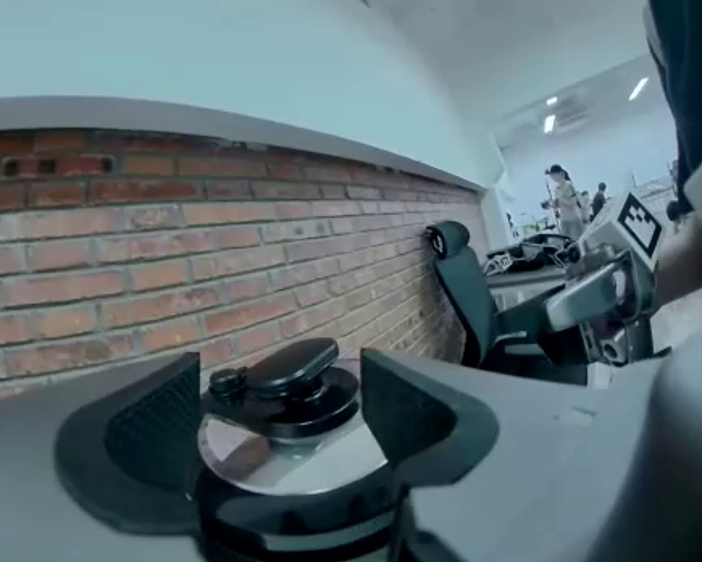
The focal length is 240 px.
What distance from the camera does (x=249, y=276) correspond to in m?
0.515

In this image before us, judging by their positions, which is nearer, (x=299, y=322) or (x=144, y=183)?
(x=144, y=183)

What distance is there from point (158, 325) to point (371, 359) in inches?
17.79

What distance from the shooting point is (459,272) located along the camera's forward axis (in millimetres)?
1196

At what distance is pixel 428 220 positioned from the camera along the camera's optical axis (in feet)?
4.361

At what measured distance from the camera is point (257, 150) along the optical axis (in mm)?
546

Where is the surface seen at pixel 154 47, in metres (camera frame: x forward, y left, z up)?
(0.216, 0.331, 0.418)

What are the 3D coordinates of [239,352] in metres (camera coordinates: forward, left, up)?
(0.487, 0.229, -0.162)

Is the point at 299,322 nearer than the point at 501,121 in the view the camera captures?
Yes

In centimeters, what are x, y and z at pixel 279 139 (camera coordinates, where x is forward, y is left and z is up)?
(51.9, 16.3, 34.9)

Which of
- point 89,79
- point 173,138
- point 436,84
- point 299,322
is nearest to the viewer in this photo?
point 89,79

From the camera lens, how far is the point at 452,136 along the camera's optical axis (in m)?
1.658

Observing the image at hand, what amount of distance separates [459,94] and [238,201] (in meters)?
2.857

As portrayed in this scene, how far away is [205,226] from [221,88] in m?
0.294

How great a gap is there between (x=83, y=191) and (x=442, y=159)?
156.5cm

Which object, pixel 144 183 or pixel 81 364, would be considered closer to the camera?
pixel 81 364

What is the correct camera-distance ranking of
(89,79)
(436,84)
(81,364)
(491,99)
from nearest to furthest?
(89,79) → (81,364) → (436,84) → (491,99)

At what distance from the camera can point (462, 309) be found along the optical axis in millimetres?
1079

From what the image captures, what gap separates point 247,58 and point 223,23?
0.419ft

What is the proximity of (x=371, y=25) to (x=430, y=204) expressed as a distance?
1.177 m

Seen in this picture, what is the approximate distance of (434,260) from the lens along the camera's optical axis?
1.088 metres

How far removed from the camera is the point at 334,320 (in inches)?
28.02

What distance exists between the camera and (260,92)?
40.3 cm
